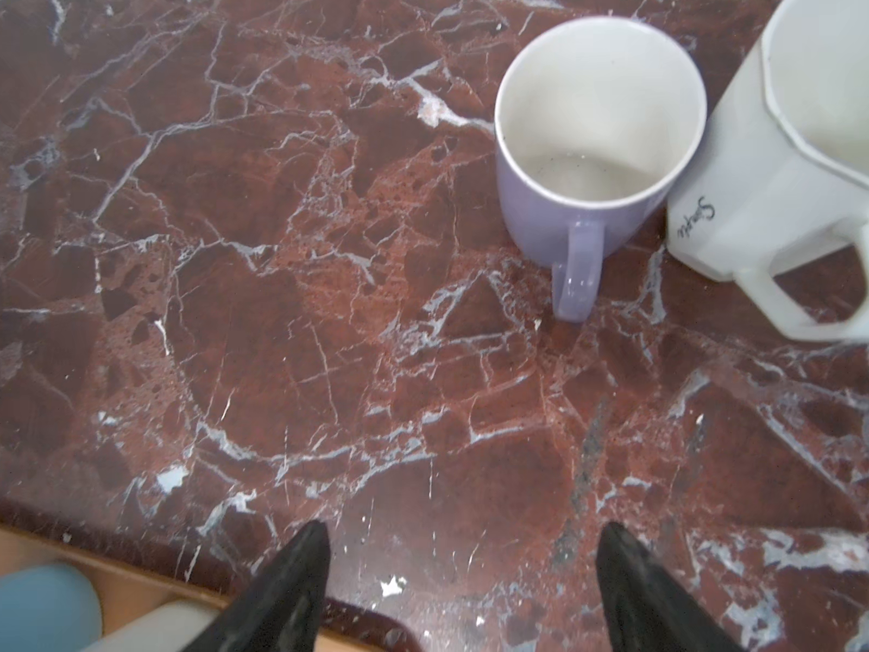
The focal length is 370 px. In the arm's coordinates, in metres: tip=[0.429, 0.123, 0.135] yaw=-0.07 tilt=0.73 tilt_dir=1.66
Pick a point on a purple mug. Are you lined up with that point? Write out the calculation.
Purple mug: at (587, 142)
Where the gripper would land, going straight down: (484, 477)
Error right in the picture ~ 0.068 m
Error up in the picture ~ 0.182 m
Picture right, in the arm's axes = (cos(yaw), sin(yaw)) = (cos(-0.07), sin(-0.07)) = (0.998, -0.070)
Picture up, in the arm's axes = (-sin(yaw), cos(yaw)) = (0.070, 0.998)
Move = error right * picture right + error up * picture up = 0.068 * (0.998, -0.070) + 0.182 * (0.070, 0.998) = (0.081, 0.177) m
Goal = tip + move = (0.429, 0.123) + (0.081, 0.177) = (0.510, 0.300) m
Length of the move = sqrt(0.081**2 + 0.177**2) = 0.195 m
Lined up (within 0.02 m)? 0.195 >= 0.02, so no
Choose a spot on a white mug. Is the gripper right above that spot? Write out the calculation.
White mug: at (830, 129)
Where the gripper would land, going straight down: (484, 477)
Error right in the picture ~ 0.171 m
Error up in the picture ~ 0.152 m
Picture right, in the arm's axes = (cos(yaw), sin(yaw)) = (cos(-0.07), sin(-0.07)) = (0.998, -0.070)
Picture up, in the arm's axes = (-sin(yaw), cos(yaw)) = (0.070, 0.998)
Move = error right * picture right + error up * picture up = 0.171 * (0.998, -0.070) + 0.152 * (0.070, 0.998) = (0.181, 0.140) m
Goal = tip + move = (0.429, 0.123) + (0.181, 0.140) = (0.610, 0.263) m
Length of the move = sqrt(0.181**2 + 0.140**2) = 0.229 m
Lined up (within 0.02 m)? 0.229 >= 0.02, so no
